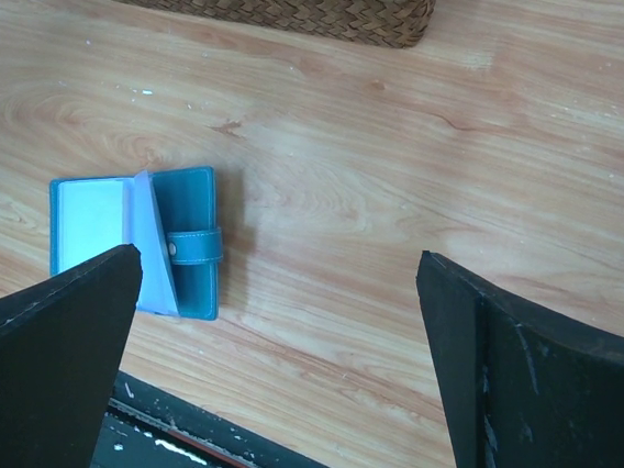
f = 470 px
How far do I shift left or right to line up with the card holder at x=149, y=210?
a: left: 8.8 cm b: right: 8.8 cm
a: left: 8.8 cm
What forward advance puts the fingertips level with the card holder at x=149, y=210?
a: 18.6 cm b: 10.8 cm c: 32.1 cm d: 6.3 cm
b: 10.8 cm
